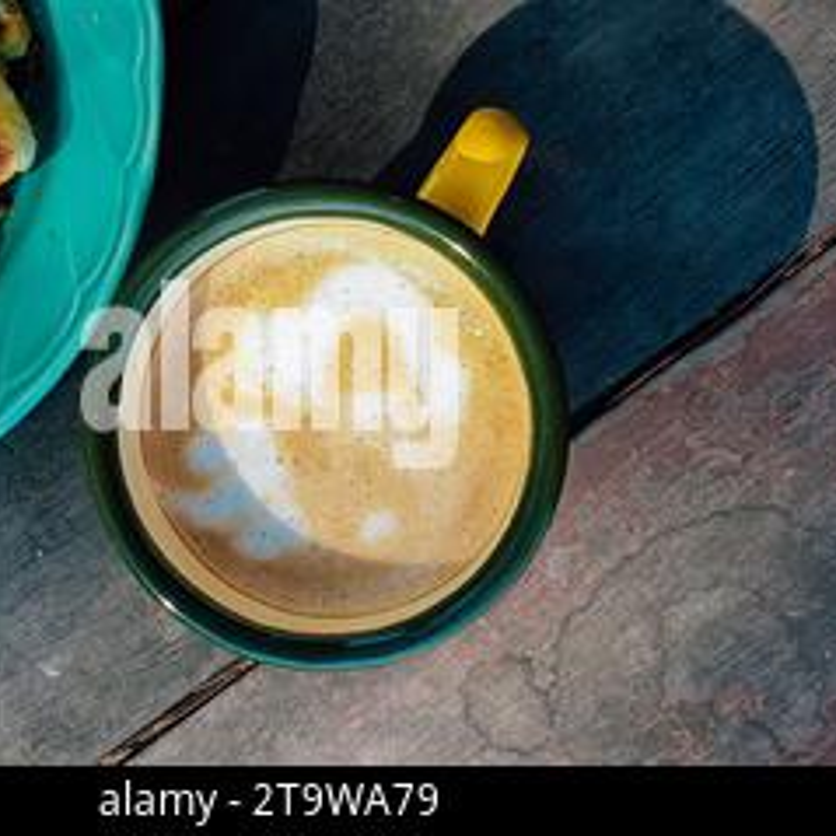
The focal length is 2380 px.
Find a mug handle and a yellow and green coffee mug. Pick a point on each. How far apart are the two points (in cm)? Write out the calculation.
Mug handle: pixel (477, 169), depth ≈ 51.2 cm
Yellow and green coffee mug: pixel (466, 250), depth ≈ 50.3 cm
Difference in the image plane ≈ 1.8 cm
Depth difference = 51.2 - 50.3 = 0.9 cm
Distance = sqrt(difference in the image plane^2 + depth difference^2) = sqrt(1.8^2 + 0.9^2) = 2.0 cm
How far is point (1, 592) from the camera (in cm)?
58.0
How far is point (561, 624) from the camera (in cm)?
57.5
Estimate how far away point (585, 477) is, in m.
0.569
